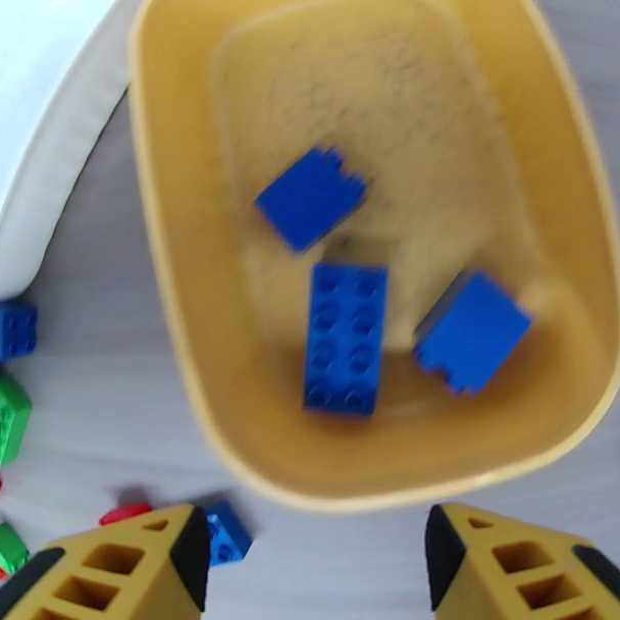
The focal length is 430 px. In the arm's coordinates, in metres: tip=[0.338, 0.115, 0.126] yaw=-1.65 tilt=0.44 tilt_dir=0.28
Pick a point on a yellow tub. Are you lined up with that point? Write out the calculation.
Yellow tub: pixel (448, 100)
Where the gripper would land: (366, 414)
Offset right in the image: about 0.040 m
Offset up in the image: about 0.145 m
Image right, in the arm's axes = (cos(yaw), sin(yaw)) = (cos(-1.65), sin(-1.65)) = (-0.079, -0.997)
Image up, in the arm's axes = (-sin(yaw), cos(yaw)) = (0.997, -0.079)
Move = offset right * image right + offset up * image up = 0.040 * (-0.079, -0.997) + 0.145 * (0.997, -0.079) = (0.141, -0.051) m
Target = tip + move = (0.338, 0.115) + (0.141, -0.051) = (0.479, 0.064) m
Length of the move = sqrt(0.141^2 + (-0.051)^2) = 0.150 m
Lined up (within 0.02 m)? 0.150 >= 0.02, so no
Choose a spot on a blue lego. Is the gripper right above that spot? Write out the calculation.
Blue lego: pixel (311, 197)
Where the gripper would land: (366, 414)
Offset right in the image: about -0.023 m
Offset up in the image: about 0.092 m
Image right, in the arm's axes = (cos(yaw), sin(yaw)) = (cos(-1.65), sin(-1.65)) = (-0.079, -0.997)
Image up, in the arm's axes = (-sin(yaw), cos(yaw)) = (0.997, -0.079)
Move = offset right * image right + offset up * image up = -0.023 * (-0.079, -0.997) + 0.092 * (0.997, -0.079) = (0.094, 0.016) m
Target = tip + move = (0.338, 0.115) + (0.094, 0.016) = (0.432, 0.131) m
Length of the move = sqrt(0.094^2 + 0.016^2) = 0.095 m
Lined up (within 0.02 m)? 0.095 >= 0.02, so no
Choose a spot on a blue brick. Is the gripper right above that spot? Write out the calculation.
Blue brick: pixel (475, 325)
Where the gripper would land: (366, 414)
Offset right in the image: about 0.043 m
Offset up in the image: about 0.039 m
Image right, in the arm's axes = (cos(yaw), sin(yaw)) = (cos(-1.65), sin(-1.65)) = (-0.079, -0.997)
Image up, in the arm's axes = (-sin(yaw), cos(yaw)) = (0.997, -0.079)
Move = offset right * image right + offset up * image up = 0.043 * (-0.079, -0.997) + 0.039 * (0.997, -0.079) = (0.035, -0.046) m
Target = tip + move = (0.338, 0.115) + (0.035, -0.046) = (0.373, 0.069) m
Length of the move = sqrt(0.035^2 + (-0.046)^2) = 0.058 m
Lined up (within 0.02 m)? 0.058 >= 0.02, so no
